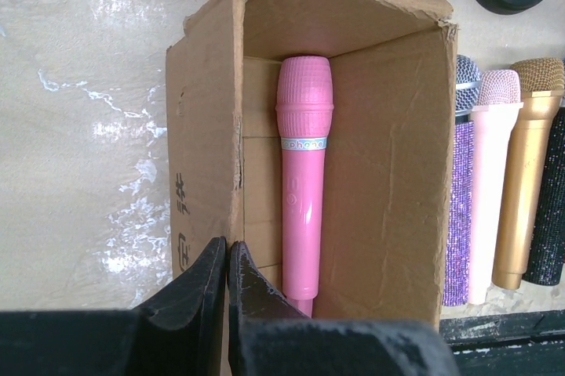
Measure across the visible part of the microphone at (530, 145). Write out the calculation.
Real span: about 23.0 cm
Edges: (518, 286), (539, 59)
Span in pixels = sqrt((539 - 518)^2 + (286 - 59)^2) = 228 px
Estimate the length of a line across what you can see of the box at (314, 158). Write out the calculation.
Real span: about 18.1 cm
Edges: (168, 154), (451, 162)
Span in pixels = sqrt((451 - 168)^2 + (162 - 154)^2) = 283 px
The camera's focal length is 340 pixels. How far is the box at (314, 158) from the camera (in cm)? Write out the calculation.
Depth = focal length * real span / span in pixels = 340 * 18.1 / 283 = 21.7 cm
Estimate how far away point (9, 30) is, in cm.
24.8
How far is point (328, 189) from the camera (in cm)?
28.4
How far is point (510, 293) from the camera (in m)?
0.39
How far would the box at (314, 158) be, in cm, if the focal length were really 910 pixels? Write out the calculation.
Depth = focal length * real span / span in pixels = 910 * 18.1 / 283 = 58.2 cm
